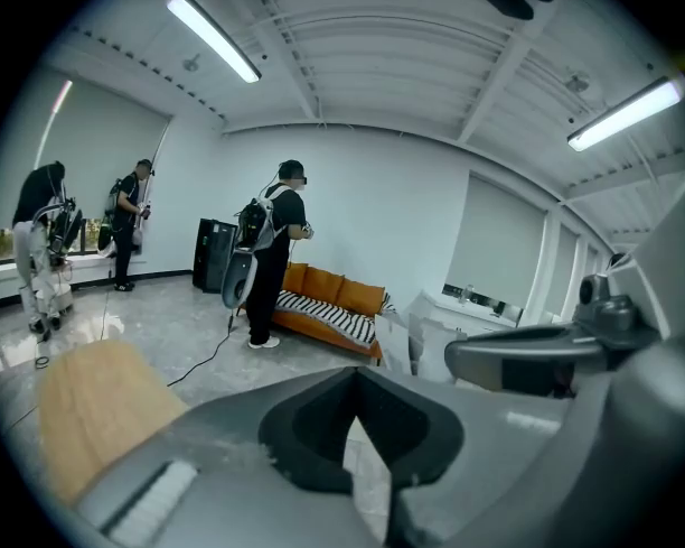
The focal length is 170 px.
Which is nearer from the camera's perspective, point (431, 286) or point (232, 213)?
point (431, 286)

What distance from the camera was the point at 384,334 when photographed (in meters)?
0.160

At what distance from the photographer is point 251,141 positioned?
214.2cm

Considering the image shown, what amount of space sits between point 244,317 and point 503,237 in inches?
128.84

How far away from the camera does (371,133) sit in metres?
1.785

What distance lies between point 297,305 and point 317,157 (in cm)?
185.0

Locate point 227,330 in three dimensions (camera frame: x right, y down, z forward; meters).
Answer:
(-1.125, 0.531, 1.430)

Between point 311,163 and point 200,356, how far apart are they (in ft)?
7.780

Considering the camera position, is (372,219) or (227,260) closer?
(372,219)

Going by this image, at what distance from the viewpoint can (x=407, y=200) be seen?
5.836 ft

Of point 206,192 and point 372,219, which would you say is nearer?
point 372,219

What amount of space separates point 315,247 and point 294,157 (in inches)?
50.57

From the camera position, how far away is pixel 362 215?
1.908 metres

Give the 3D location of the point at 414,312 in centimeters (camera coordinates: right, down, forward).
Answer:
(83.3, 43.7, 182.0)

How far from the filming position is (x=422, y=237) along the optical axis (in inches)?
70.09

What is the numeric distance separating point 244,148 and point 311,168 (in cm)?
134.5

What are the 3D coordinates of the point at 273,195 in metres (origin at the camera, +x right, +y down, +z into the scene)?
(-0.513, -0.585, 1.163)

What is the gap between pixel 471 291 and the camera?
158.7 cm

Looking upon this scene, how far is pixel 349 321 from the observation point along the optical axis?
1.493 meters

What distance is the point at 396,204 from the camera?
1811 mm

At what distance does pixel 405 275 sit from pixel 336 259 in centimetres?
83.2
